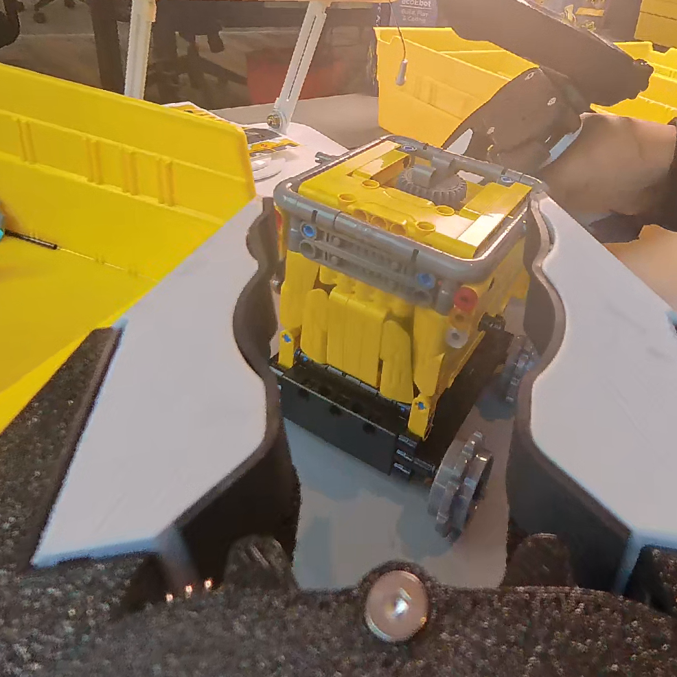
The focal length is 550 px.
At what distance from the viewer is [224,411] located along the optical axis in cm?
8.2

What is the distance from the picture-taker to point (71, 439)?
0.264 feet

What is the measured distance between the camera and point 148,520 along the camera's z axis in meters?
0.071

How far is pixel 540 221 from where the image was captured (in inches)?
4.51

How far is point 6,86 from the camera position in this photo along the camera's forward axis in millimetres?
311

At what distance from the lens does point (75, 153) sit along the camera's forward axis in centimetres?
31.5

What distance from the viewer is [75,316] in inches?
12.19

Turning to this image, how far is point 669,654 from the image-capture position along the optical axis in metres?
0.050

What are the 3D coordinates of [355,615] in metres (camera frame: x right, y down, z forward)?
(0.002, 0.025, 0.057)

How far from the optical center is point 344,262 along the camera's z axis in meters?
0.201
